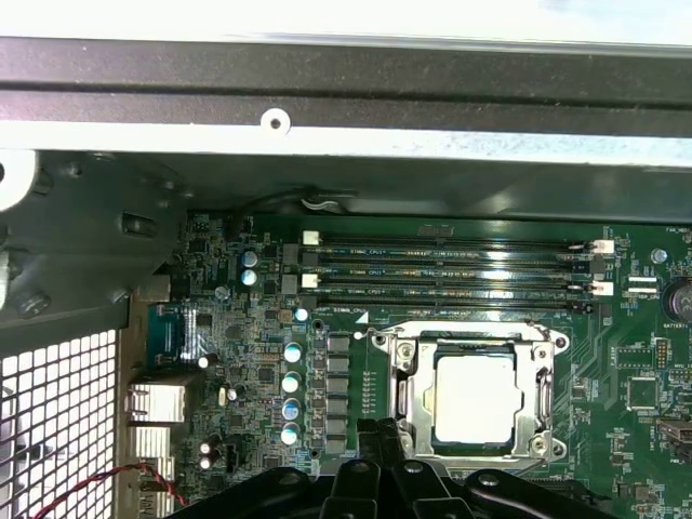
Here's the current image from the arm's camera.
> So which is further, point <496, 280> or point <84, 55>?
Point <496, 280>.
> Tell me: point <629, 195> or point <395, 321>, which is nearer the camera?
Point <629, 195>.
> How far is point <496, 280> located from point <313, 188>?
About 10.8 centimeters.
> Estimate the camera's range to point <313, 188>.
Estimated at 18.0 centimeters.
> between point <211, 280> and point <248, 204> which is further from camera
It's point <211, 280>.
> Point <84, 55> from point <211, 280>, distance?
~15.8 centimeters
